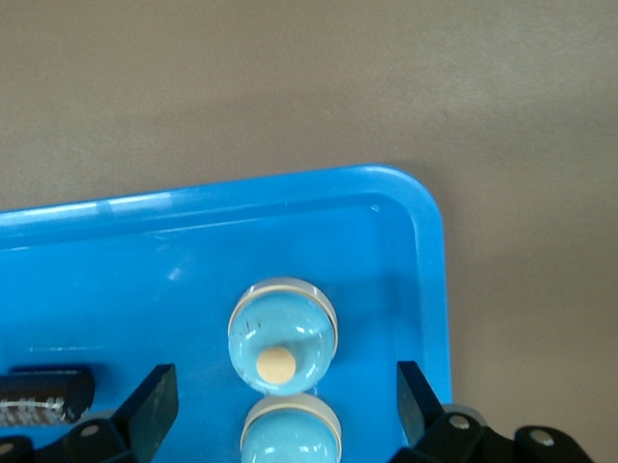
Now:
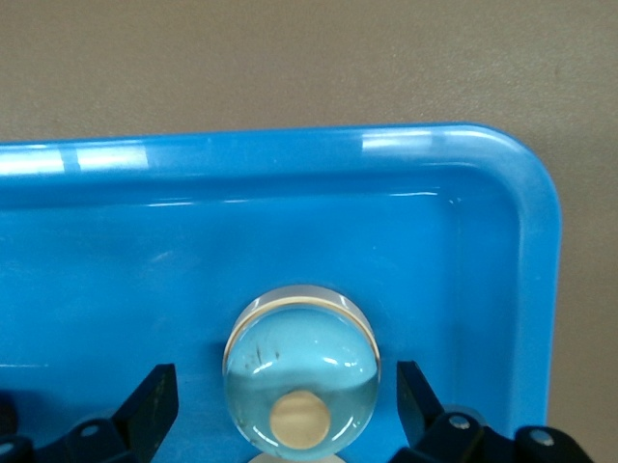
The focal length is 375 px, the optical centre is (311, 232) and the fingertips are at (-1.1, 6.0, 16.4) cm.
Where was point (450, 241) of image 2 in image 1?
[379, 239]
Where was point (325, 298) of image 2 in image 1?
[294, 285]
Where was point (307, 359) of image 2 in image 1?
[279, 326]
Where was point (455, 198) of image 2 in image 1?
[378, 209]
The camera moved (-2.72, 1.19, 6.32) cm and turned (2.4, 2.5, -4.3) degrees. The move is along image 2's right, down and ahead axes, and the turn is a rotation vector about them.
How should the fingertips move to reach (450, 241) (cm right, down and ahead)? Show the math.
Match in image 1: (379, 239)
Lens distortion: small
Without the rotation = (379, 239) rotated by (-2.4, -2.5, 4.3) degrees = (361, 259)
Disparity in x = 361 − 450 = -89 px
Pixels from centre = 361 − 311 = 50 px
Depth = (focal length × move right − pixels from centre × move ahead) / disparity = (375 × (-2.72) − 50 × 6.32) / (-89) = (-1020 − 316) / (-89) = -1336 / (-89) = 15.0 cm
Right of the camera = (x − centre x) × depth / focal length = (450 − 311) × 15.0 / 375 = 5.6 cm
Down from the camera = (y − centre y) × depth / focal length = (241 − 232) × 15.0 / 375 = 0.4 cm
Offset = (right, down, depth) − fingertips = (5.6, 0.4, 15.0) − (-1.1, 6.0, 16.4) = (6.7, -5.6, -1.4) cm
Would closing now pinch that exact spot? no
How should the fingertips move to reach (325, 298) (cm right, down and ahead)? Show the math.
Match in image 1: (294, 285)
Lens distortion: small
Without the rotation = (294, 285) rotated by (-2.4, -2.5, 4.3) degrees = (273, 299)
Disparity in x = 273 − 325 = -52 px
Pixels from centre = 273 − 311 = -38 px
Depth = (focal length × move right − pixels from centre × move ahead) / disparity = (375 × (-2.72) − (-38) × 6.32) / (-52) = (-1020 − (-240.16)) / (-52) = -779.84 / (-52) = 15.0 cm
Right of the camera = (x − centre x) × depth / focal length = (325 − 311) × 15.0 / 375 = 0.6 cm
Down from the camera = (y − centre y) × depth / focal length = (298 − 232) × 15.0 / 375 = 2.6 cm
Offset = (right, down, depth) − fingertips = (0.6, 2.6, 15.0) − (-1.1, 6.0, 16.4) = (1.7, -3.4, -1.4) cm
Would closing now pinch that exact spot? no
